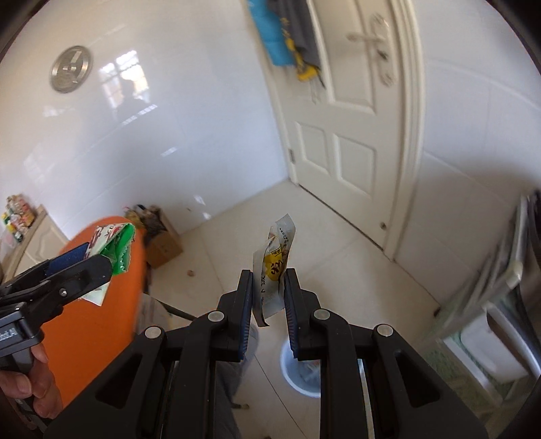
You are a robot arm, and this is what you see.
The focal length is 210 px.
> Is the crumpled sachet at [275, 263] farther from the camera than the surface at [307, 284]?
No.
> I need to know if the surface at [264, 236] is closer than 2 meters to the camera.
Yes.
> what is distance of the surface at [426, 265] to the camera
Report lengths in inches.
28.2
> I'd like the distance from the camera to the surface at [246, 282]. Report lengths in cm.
10.4
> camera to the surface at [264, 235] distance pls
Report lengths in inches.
51.8
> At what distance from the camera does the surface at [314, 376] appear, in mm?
605
